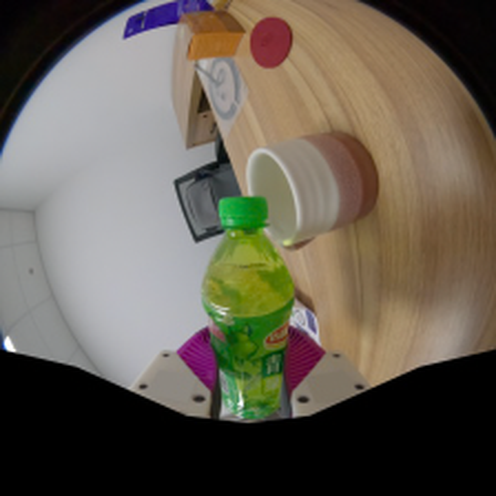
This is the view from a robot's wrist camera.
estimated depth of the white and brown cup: 10.9 cm
